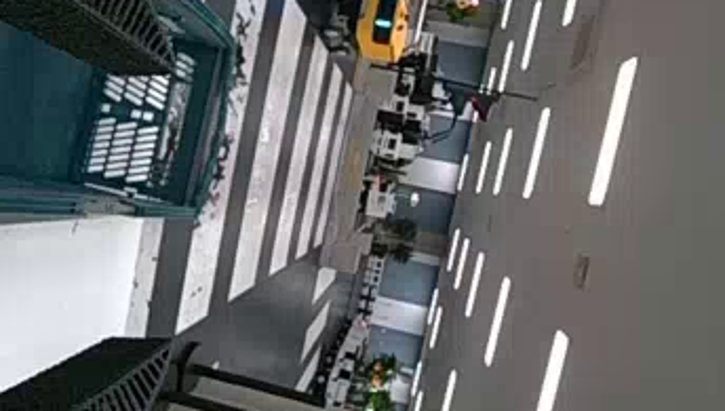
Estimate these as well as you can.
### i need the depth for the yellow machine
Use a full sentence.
Measured from the camera, the yellow machine is 4.08 m away.

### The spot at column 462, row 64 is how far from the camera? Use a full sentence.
The distance between the lens and the spot at column 462, row 64 is 15.35 m.

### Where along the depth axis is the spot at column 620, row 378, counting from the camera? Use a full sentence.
The distance between the lens and the spot at column 620, row 378 is 3.01 m.

